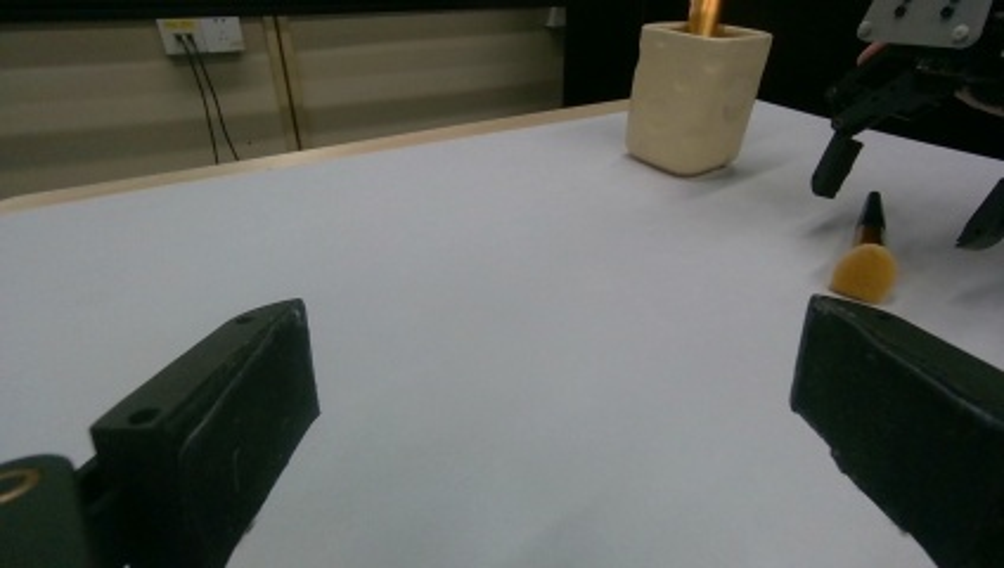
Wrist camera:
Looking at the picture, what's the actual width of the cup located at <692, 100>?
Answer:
0.098 m
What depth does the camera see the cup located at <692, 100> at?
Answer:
0.394 m
